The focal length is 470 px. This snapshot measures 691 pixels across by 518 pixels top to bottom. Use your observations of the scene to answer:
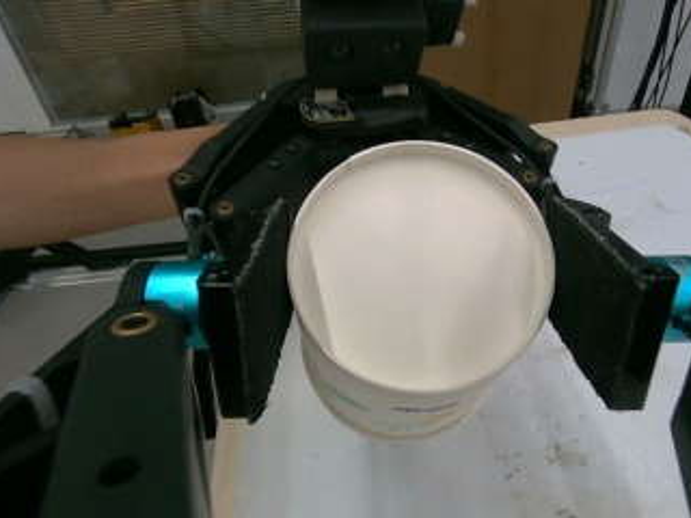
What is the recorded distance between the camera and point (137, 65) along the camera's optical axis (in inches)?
93.46

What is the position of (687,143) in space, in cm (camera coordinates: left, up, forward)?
(-39.6, 13.4, 51.1)

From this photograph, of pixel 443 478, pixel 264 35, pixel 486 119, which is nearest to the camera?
pixel 486 119

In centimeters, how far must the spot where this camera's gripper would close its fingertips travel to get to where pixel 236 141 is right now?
9.6

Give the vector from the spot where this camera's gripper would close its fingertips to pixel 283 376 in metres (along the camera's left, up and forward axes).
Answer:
(0.057, -0.070, 0.199)

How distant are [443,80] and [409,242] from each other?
1905 mm

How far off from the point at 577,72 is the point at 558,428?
2.01m

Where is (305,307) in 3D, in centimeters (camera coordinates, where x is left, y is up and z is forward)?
(0.7, -0.9, 9.0)

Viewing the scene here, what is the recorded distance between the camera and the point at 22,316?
139.6 cm

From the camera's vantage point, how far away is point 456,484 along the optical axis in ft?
0.78

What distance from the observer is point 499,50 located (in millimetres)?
1751

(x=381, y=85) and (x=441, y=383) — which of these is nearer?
(x=441, y=383)

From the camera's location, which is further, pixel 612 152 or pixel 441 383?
pixel 612 152

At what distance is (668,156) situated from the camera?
491mm

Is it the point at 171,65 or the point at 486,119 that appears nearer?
the point at 486,119

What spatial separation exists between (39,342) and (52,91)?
1635 millimetres

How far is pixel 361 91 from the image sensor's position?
18.6 cm

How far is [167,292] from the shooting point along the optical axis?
0.08 metres

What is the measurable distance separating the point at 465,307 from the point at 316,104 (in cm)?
12.0

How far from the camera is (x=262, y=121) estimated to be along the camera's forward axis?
17.7cm

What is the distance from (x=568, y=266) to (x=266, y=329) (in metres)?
0.06

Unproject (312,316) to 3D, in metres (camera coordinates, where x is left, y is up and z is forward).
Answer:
(0.006, -0.011, 0.090)

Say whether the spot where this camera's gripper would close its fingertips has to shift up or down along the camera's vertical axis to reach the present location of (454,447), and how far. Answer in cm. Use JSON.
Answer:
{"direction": "down", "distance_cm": 9.8}

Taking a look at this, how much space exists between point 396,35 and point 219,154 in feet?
0.25

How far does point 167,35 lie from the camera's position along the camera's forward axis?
7.598 ft

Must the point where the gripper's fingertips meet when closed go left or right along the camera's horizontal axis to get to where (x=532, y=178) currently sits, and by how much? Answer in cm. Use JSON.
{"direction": "right", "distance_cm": 5.0}

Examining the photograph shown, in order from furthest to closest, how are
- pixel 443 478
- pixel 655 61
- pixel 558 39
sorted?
pixel 558 39, pixel 655 61, pixel 443 478
